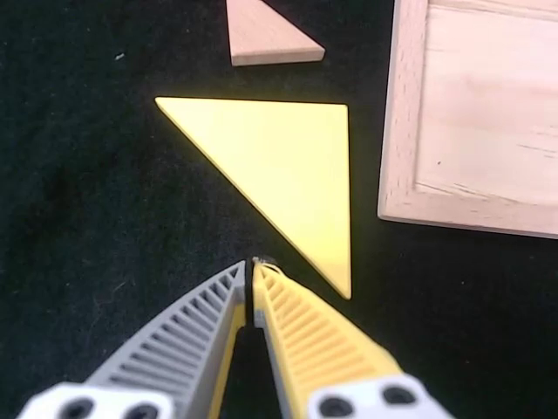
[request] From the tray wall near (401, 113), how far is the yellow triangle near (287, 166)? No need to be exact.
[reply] approx. 46 mm
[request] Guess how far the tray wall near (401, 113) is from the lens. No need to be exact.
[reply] approx. 143 mm
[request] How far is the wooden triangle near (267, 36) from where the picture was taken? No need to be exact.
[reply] approx. 148 mm
